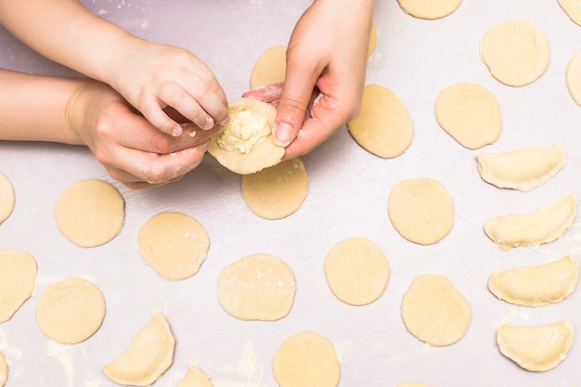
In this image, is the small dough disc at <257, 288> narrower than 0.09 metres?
Yep.
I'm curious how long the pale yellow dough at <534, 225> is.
0.075 metres.
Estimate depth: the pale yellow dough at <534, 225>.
0.763 metres.
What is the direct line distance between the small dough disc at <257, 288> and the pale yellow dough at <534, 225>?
0.232 metres.
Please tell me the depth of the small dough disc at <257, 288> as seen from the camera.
0.757 metres.
